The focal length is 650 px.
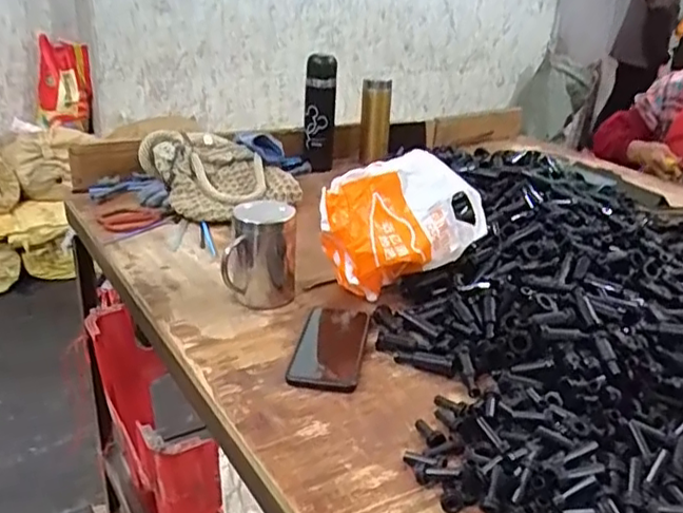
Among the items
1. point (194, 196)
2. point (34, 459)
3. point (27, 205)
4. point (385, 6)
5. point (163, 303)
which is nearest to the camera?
point (163, 303)

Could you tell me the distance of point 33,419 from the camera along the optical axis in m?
1.667

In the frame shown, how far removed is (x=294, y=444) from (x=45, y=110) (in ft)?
7.627

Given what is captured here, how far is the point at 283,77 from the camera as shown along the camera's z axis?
271.1cm

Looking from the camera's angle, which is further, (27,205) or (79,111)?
(79,111)

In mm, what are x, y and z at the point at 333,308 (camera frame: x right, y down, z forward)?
(-10, 67, 831)

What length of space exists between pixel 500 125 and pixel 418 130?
0.903 ft

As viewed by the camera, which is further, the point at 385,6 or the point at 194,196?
the point at 385,6

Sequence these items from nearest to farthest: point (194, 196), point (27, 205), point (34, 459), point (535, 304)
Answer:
1. point (535, 304)
2. point (194, 196)
3. point (34, 459)
4. point (27, 205)

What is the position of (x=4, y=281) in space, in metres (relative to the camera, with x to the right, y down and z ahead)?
(-1.073, 0.079, 2.077)

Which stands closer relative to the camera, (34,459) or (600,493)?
(600,493)

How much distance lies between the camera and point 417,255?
0.798 m

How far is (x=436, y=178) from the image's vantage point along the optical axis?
82.6cm

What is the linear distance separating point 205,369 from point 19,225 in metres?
1.729

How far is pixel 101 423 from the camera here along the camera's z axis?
1.322 meters

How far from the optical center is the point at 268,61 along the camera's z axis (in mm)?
2604

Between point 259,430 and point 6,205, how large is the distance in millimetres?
1834

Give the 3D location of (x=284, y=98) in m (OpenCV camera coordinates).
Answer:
(-0.243, -0.668, 2.761)

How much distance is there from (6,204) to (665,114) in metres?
1.949

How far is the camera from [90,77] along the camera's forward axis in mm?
2381

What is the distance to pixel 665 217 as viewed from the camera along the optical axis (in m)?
1.089

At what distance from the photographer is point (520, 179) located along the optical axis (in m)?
1.058

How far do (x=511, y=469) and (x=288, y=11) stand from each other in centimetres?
244.1
